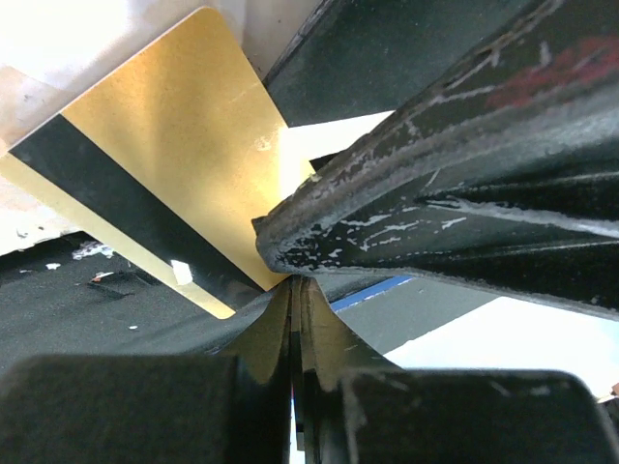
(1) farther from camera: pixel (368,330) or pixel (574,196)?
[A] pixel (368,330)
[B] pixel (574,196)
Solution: A
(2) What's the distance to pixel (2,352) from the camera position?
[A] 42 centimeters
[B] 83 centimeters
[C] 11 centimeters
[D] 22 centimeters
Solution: C
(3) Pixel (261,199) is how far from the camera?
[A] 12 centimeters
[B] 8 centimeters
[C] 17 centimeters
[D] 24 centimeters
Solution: A
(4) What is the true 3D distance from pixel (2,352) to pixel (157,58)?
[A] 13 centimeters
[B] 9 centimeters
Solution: B
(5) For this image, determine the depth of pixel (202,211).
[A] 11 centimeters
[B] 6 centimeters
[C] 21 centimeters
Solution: A
